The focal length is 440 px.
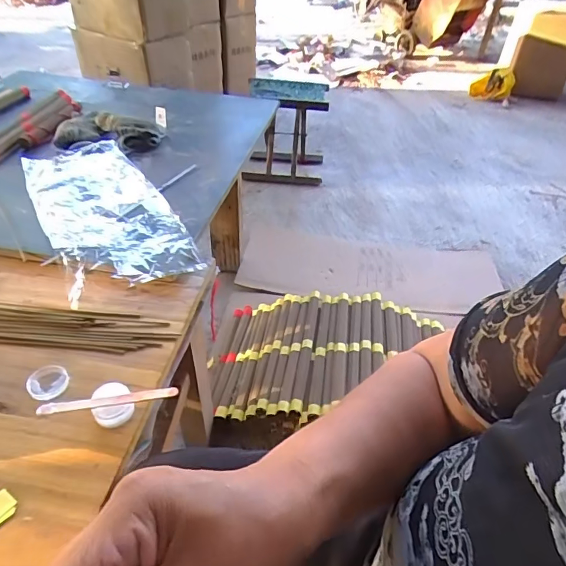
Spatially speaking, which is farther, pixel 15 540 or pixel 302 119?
pixel 302 119

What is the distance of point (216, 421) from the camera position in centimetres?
85.0

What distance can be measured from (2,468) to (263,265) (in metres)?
0.89

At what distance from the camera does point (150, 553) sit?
15.4 cm

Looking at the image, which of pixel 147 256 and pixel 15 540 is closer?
pixel 15 540

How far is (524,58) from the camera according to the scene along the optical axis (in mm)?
2207

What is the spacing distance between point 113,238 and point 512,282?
1.11 meters

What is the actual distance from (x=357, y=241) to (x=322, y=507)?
1186 mm

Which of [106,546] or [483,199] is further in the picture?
[483,199]

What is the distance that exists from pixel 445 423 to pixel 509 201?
1533 mm

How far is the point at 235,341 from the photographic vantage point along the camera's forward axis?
3.412 ft

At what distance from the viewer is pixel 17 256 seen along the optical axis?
58.9cm

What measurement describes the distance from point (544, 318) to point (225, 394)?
74.5cm

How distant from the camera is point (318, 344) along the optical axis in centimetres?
88.3

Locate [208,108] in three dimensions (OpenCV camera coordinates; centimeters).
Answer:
(-16.2, -37.8, 96.4)

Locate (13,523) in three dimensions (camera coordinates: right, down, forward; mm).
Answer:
(-215, 192, 355)

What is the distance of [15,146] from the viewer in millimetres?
806

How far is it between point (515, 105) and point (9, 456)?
265.0 cm

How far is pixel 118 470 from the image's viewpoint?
1.295 ft

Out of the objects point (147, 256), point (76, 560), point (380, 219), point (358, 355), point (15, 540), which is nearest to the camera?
point (76, 560)

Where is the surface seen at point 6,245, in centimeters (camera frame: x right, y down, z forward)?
(-38.3, -5.2, 61.4)

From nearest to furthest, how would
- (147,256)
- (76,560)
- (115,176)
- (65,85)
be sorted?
(76,560) < (147,256) < (115,176) < (65,85)

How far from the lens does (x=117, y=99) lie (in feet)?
3.63
